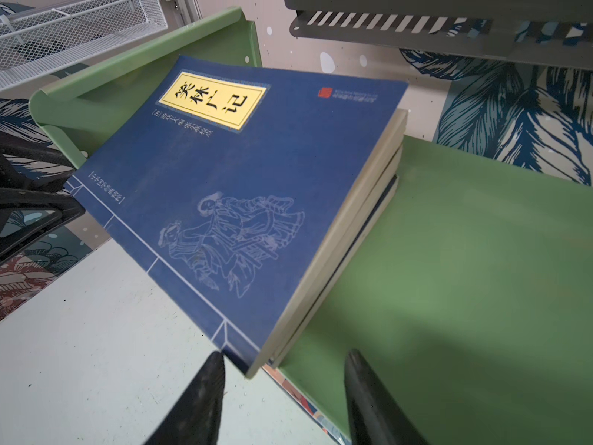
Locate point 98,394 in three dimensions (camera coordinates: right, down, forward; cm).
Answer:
(-30.1, 24.4, 36.8)

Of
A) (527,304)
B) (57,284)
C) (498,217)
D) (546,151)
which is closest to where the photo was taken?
(527,304)

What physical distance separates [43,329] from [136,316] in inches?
7.04

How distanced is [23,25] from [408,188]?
59.8cm

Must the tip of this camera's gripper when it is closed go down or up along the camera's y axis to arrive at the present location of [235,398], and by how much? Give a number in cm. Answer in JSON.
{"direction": "down", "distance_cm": 18.2}

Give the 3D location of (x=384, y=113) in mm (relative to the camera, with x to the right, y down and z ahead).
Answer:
(40, -47, 116)

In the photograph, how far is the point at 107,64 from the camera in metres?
0.17

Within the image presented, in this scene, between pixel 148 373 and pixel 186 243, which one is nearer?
pixel 186 243

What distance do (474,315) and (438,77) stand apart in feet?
1.11

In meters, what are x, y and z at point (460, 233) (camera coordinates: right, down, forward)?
(0.098, 0.006, 0.156)

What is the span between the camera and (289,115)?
136 millimetres

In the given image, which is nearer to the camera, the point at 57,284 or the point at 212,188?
the point at 212,188

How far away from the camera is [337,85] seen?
132 mm

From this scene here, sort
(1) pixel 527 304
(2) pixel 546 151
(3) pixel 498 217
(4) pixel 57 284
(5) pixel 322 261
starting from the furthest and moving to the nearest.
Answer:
1. (4) pixel 57 284
2. (2) pixel 546 151
3. (3) pixel 498 217
4. (1) pixel 527 304
5. (5) pixel 322 261

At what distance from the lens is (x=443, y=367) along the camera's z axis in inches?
4.56

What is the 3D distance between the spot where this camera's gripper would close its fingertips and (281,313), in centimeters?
1.6

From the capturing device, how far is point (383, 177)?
0.14m

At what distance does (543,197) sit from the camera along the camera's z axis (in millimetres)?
166

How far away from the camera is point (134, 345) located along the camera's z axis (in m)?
0.41

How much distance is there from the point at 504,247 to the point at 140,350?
0.49 meters

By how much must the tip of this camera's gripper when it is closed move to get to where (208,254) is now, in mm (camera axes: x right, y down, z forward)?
(-36, -35, 21)

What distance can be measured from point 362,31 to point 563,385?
0.853 ft

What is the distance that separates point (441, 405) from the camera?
0.354ft

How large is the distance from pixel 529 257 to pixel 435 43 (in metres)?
0.16

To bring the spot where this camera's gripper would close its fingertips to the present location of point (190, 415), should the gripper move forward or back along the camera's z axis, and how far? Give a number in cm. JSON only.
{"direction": "back", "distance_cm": 3.2}

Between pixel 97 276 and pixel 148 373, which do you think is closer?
pixel 148 373

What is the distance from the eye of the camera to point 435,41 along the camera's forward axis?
198 millimetres
